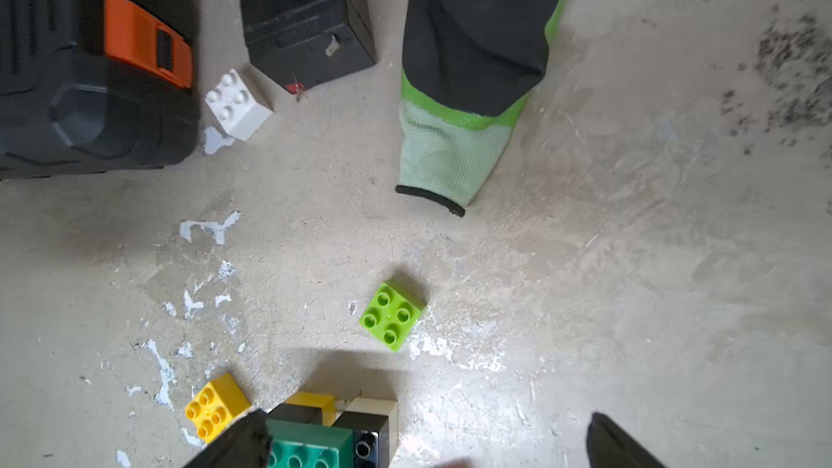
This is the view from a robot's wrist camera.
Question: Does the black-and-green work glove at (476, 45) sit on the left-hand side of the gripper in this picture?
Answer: nope

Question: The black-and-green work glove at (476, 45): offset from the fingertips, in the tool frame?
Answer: 32 mm to the right / 99 mm up / 169 mm forward

